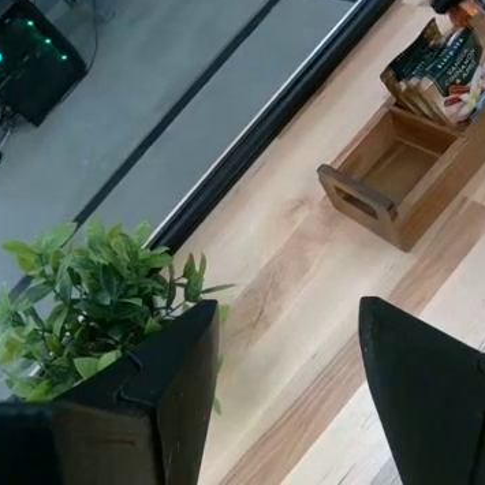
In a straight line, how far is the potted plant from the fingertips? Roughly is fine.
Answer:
8 inches.
